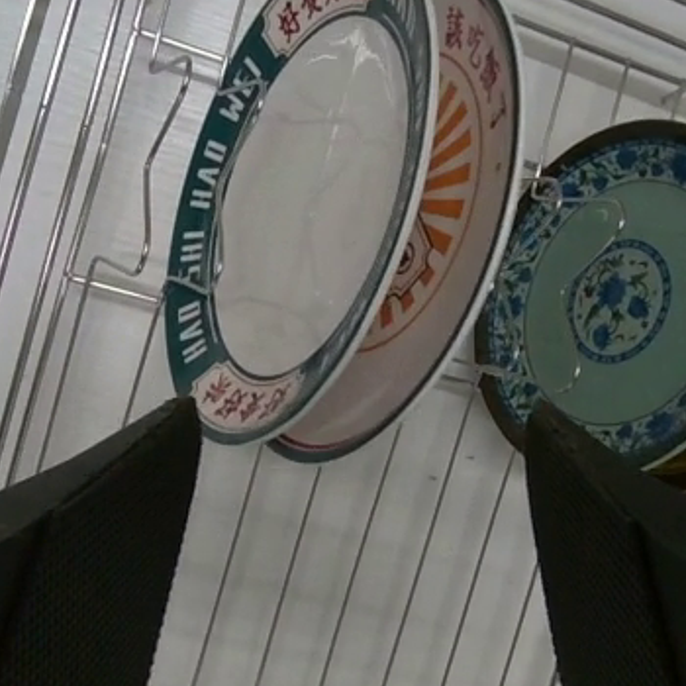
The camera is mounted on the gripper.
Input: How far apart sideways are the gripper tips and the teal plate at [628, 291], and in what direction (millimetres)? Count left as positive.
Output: -104
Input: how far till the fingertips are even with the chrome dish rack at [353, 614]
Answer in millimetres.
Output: 54
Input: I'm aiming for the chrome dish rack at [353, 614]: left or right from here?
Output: left
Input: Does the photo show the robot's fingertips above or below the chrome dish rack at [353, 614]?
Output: above
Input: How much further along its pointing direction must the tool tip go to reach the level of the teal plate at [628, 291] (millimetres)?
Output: 136
